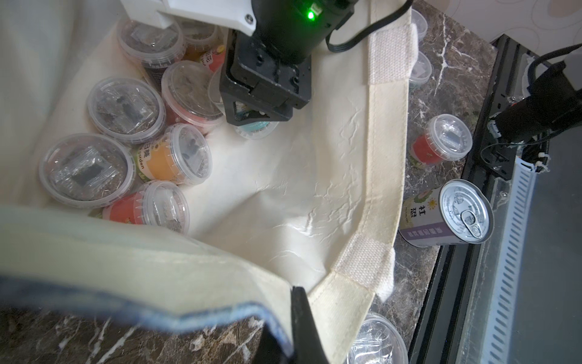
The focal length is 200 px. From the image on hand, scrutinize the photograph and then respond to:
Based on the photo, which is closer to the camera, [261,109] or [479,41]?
[261,109]

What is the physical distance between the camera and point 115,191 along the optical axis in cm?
20.0

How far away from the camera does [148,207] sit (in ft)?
0.656

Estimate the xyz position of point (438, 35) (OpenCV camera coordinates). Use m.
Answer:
(0.359, -0.327, 0.485)

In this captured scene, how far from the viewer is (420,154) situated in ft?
1.091

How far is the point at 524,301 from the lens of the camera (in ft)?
1.017

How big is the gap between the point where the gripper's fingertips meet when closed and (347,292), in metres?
0.056

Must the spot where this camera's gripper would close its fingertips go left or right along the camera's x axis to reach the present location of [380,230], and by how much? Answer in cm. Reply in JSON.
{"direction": "right", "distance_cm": 7.0}

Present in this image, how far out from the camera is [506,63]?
0.492 m

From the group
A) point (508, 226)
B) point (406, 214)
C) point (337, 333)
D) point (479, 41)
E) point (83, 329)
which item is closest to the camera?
point (337, 333)

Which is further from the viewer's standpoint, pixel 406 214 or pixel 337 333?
pixel 406 214

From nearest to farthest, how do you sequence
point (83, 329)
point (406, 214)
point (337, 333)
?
point (337, 333), point (83, 329), point (406, 214)

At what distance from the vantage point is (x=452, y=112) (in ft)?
1.359

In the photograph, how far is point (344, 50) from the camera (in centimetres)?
17.3

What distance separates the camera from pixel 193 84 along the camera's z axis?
0.251m

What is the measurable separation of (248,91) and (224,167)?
0.138 meters

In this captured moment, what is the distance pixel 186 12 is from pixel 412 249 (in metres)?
0.366

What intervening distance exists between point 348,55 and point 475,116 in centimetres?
42.3

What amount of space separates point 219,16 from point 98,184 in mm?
188

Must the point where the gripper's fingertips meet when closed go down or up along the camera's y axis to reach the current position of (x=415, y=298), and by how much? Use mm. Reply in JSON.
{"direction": "down", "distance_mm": 106}

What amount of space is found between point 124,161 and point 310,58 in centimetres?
20.9

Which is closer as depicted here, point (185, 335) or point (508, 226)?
point (185, 335)

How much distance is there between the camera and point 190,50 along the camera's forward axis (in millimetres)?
270

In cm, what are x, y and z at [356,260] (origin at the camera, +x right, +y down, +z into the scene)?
(4.8, 5.3, 14.4)

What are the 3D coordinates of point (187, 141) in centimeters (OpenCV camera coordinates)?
(-11.7, -4.2, 23.5)

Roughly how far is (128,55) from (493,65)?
2.392ft

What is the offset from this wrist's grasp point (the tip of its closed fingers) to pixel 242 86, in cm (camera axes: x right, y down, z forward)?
(-3.5, -11.7, 5.7)
